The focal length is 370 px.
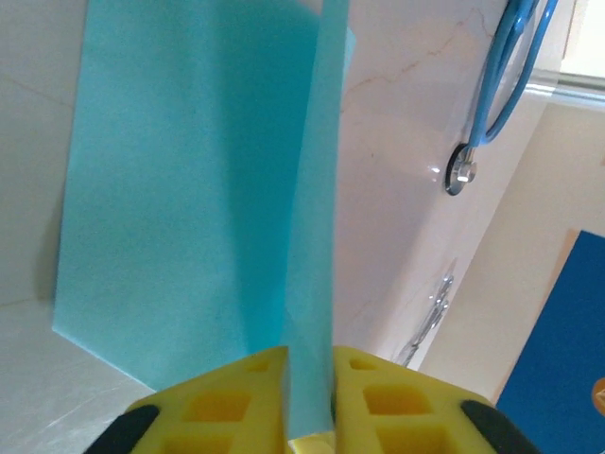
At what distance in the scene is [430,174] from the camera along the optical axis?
0.284m

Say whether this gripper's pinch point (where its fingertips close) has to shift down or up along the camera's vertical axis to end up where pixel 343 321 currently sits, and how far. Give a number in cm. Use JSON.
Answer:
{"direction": "down", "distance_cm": 3.1}

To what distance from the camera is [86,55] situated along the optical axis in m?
0.077

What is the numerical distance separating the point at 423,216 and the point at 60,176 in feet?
0.906

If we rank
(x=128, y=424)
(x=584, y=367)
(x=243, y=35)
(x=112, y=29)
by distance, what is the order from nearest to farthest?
1. (x=128, y=424)
2. (x=112, y=29)
3. (x=243, y=35)
4. (x=584, y=367)

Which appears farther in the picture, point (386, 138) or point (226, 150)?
point (386, 138)

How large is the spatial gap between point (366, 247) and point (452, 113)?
12.1cm

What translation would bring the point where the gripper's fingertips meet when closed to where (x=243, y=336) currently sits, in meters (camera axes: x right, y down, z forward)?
(-0.026, 0.011, 0.060)

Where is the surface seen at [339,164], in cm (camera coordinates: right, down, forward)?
(1.7, -2.9, 17.3)

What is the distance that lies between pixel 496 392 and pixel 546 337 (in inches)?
4.82

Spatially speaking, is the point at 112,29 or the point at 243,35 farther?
the point at 243,35

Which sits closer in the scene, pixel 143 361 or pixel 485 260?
pixel 143 361

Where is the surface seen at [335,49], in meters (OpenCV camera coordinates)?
(0.010, -0.057, 0.120)

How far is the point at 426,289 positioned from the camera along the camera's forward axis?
43.3 cm

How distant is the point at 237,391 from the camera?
0.070 metres

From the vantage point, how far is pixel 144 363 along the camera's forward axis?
0.120m

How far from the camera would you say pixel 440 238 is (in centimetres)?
38.7

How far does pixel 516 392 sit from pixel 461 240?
1.032 ft

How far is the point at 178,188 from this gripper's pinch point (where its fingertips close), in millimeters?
60

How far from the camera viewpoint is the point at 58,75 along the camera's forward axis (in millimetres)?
74

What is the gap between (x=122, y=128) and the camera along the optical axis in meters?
0.088

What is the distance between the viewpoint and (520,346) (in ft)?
2.018

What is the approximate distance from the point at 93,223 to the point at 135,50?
4.2cm

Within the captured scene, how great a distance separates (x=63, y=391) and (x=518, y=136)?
0.596m

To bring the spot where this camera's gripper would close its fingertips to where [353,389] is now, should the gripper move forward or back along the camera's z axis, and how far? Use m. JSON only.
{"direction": "back", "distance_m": 0.025}

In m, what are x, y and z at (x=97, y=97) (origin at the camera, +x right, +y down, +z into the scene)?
(-0.045, -0.028, 0.081)

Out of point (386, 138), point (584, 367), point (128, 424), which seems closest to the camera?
point (128, 424)
